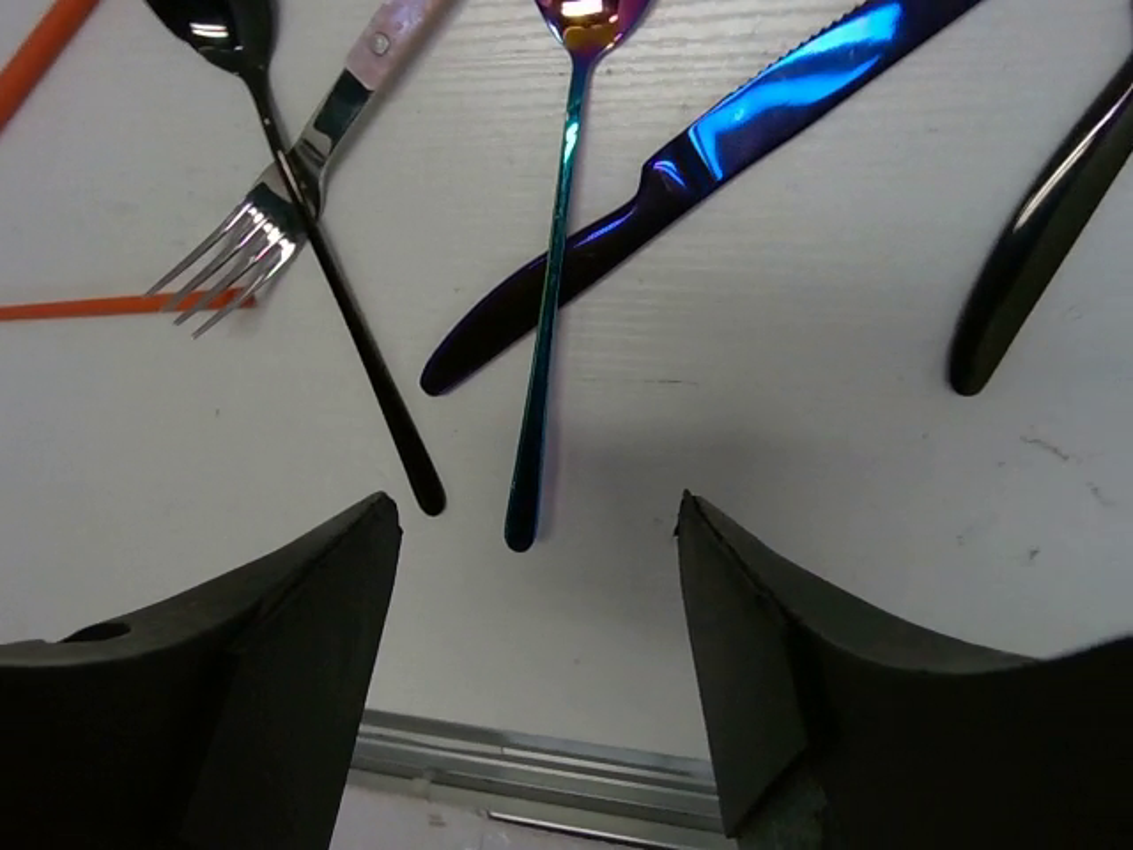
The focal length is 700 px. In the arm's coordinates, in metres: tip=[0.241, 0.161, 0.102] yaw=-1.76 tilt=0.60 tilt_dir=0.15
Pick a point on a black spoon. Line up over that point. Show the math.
Black spoon: pixel (231, 34)
Spot straight below the gripper: (607, 404)
Gap right in the picture ~ -0.112 m
Gap up in the picture ~ 0.111 m
Picture right, in the arm's axes = (cos(yaw), sin(yaw)) = (cos(-1.76), sin(-1.76)) = (-0.188, -0.982)
Picture up, in the arm's axes = (-sin(yaw), cos(yaw)) = (0.982, -0.188)
Move = gap right * picture right + gap up * picture up = -0.112 * (-0.188, -0.982) + 0.111 * (0.982, -0.188) = (0.130, 0.089) m
New position = tip + move = (0.241, 0.161) + (0.130, 0.089) = (0.371, 0.250) m
Length of the move = sqrt(0.130**2 + 0.089**2) = 0.158 m
Lined up before moving (within 0.02 m)? 0.158 >= 0.02, so no
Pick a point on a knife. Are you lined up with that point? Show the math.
Knife: pixel (1052, 216)
Spot straight below the gripper: (607, 404)
Gap right in the picture ~ 0.120 m
Gap up in the picture ~ 0.061 m
Picture right, in the arm's axes = (cos(yaw), sin(yaw)) = (cos(-1.76), sin(-1.76)) = (-0.188, -0.982)
Picture up, in the arm's axes = (-sin(yaw), cos(yaw)) = (0.982, -0.188)
Move = gap right * picture right + gap up * picture up = 0.120 * (-0.188, -0.982) + 0.061 * (0.982, -0.188) = (0.037, -0.129) m
New position = tip + move = (0.241, 0.161) + (0.037, -0.129) = (0.278, 0.032) m
Length of the move = sqrt(0.037**2 + (-0.129)**2) = 0.134 m
Lined up (within 0.02 m)? 0.134 >= 0.02, so no
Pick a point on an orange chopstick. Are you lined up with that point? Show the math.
Orange chopstick: pixel (48, 30)
Spot straight below the gripper: (607, 404)
Gap right in the picture ~ -0.183 m
Gap up in the picture ~ 0.116 m
Picture right, in the arm's axes = (cos(yaw), sin(yaw)) = (cos(-1.76), sin(-1.76)) = (-0.188, -0.982)
Picture up, in the arm's axes = (-sin(yaw), cos(yaw)) = (0.982, -0.188)
Move = gap right * picture right + gap up * picture up = -0.183 * (-0.188, -0.982) + 0.116 * (0.982, -0.188) = (0.148, 0.158) m
New position = tip + move = (0.241, 0.161) + (0.148, 0.158) = (0.389, 0.319) m
Length of the move = sqrt(0.148**2 + 0.158**2) = 0.216 m
Lined up (within 0.02 m)? 0.216 >= 0.02, so no
